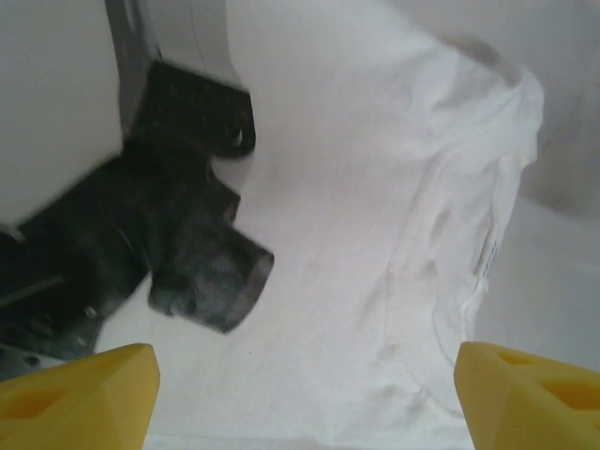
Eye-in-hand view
Measured left/right from the fingertips, the t-shirt at <375, 234> sits 4 cm right.
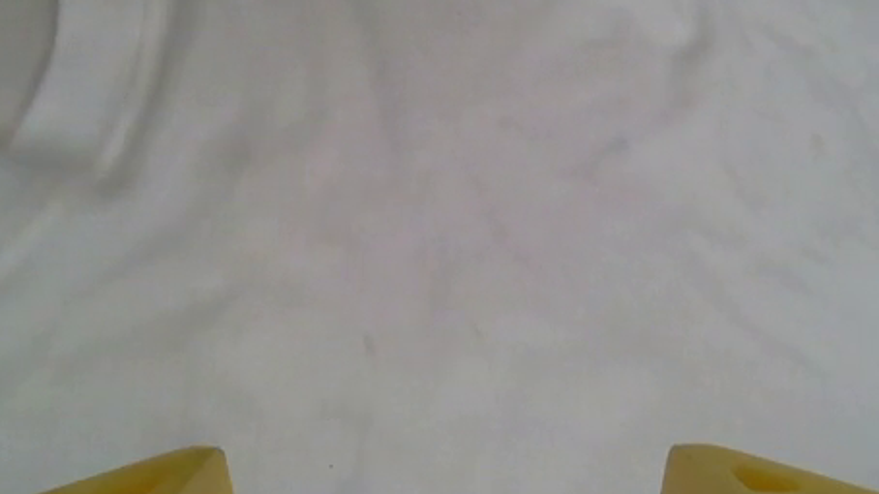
Measured left/right from the fingertips, the t-shirt at <550, 124> sits 4 cm right.
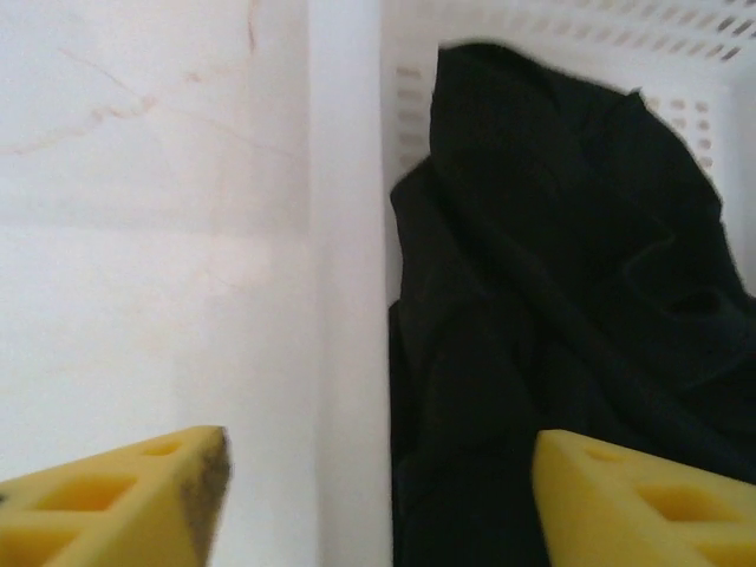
Measured left/right from the fingertips, the black garment at <555, 307> sits 4 cm right.
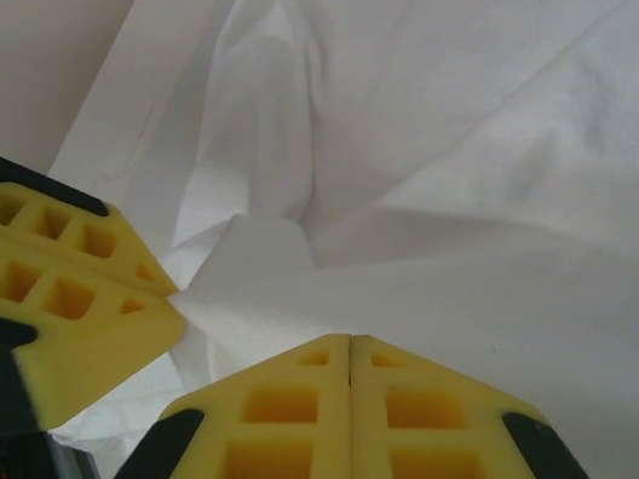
Measured left/right from the fingertips, the t-shirt at <506, 116> sits 6 cm right.
